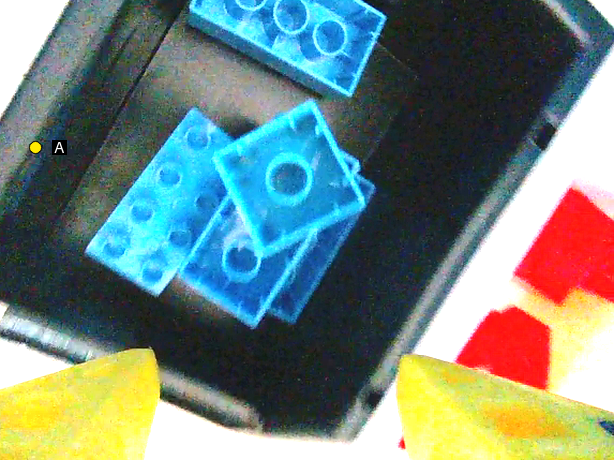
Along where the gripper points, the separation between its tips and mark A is 16mm.
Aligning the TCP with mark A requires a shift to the left.
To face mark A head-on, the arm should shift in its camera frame up.
